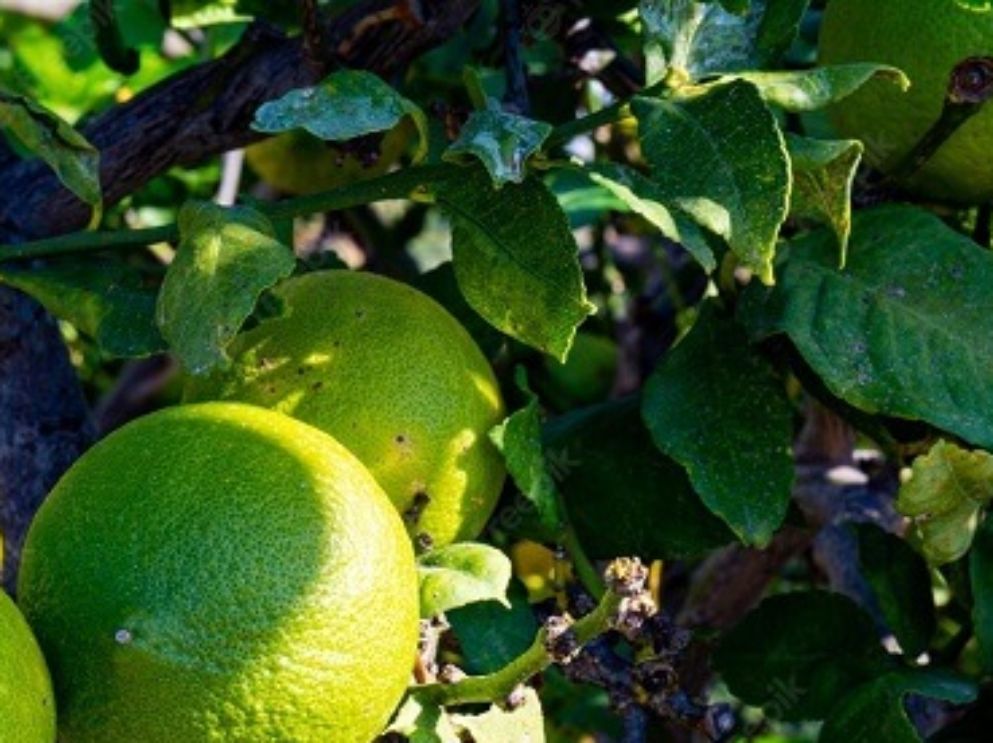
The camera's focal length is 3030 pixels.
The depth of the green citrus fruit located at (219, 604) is 52.4 cm.
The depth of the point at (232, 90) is 66.4 cm.
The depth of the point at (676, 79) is 56.2 cm.
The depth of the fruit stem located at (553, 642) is 53.1 cm.
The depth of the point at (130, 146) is 66.4 cm.
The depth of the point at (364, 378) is 57.2 cm.
